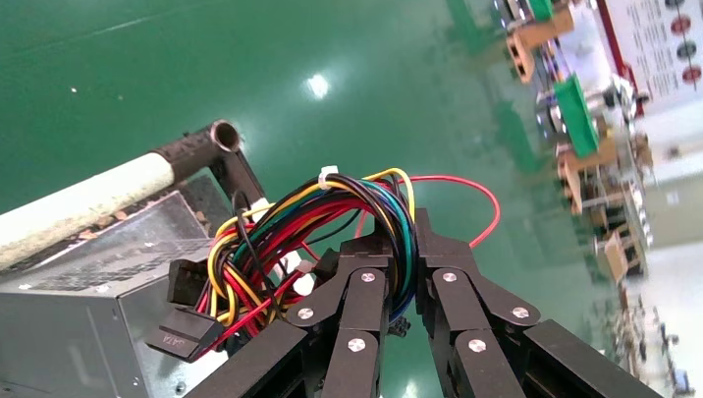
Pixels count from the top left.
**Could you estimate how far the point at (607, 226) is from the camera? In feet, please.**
22.4 ft

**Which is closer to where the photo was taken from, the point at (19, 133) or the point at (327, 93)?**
The point at (19, 133)

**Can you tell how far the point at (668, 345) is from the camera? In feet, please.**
21.0 ft

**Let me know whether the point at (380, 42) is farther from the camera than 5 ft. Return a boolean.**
True

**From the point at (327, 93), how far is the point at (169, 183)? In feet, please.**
5.8 ft

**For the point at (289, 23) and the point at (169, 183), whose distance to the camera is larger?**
The point at (289, 23)

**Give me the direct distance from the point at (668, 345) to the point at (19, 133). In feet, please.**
27.2 ft

